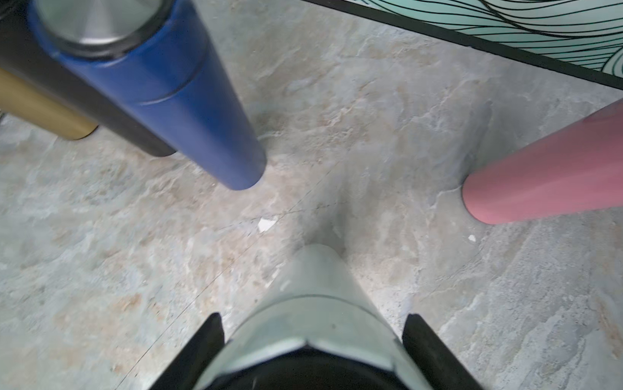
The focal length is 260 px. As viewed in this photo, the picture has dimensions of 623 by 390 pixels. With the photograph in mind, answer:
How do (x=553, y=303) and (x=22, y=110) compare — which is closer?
(x=22, y=110)

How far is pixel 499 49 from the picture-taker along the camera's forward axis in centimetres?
38.2

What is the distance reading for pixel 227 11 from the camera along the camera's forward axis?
0.364 metres

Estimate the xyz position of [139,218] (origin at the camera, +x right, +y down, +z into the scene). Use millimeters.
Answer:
(-205, 25, 305)

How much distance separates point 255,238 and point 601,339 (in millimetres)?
406

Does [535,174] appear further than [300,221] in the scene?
No

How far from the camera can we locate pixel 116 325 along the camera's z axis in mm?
283

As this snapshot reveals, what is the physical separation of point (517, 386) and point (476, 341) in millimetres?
56

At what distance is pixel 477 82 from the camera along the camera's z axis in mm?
353

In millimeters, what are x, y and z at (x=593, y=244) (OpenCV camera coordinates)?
(344, 55, 315)

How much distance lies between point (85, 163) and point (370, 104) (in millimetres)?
370

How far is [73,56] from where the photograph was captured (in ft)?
0.325

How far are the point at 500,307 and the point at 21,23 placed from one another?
462mm

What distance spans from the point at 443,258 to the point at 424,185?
84mm

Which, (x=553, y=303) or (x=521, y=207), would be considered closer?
(x=521, y=207)

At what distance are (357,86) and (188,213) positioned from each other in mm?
267

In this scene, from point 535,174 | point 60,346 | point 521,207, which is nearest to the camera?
point 535,174

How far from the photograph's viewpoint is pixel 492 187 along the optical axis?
269 mm

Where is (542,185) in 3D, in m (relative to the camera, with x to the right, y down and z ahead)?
(0.192, -0.007, 0.213)

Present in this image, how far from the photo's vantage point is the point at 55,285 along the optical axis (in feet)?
0.948

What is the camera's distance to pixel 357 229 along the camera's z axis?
310 mm

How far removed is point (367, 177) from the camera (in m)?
0.322

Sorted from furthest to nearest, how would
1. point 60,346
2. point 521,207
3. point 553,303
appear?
point 553,303 → point 60,346 → point 521,207
